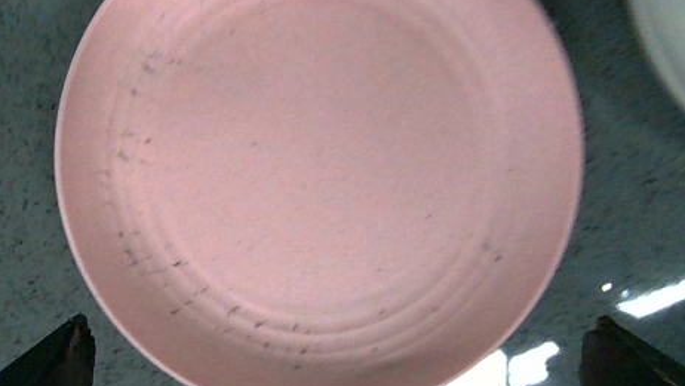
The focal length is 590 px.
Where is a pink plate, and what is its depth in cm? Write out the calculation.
Position in the image: (321, 134)
Endpoints: (57, 153), (581, 153)
Size in pixels = 581 - 57 = 524 px
Real size ≈ 22.2 cm
Distance = focal length · real size / size in pixels = 590 · 22.2 / 524 = 25.0 cm
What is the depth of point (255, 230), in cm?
27.5
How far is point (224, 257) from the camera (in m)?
0.28
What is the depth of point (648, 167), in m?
0.28
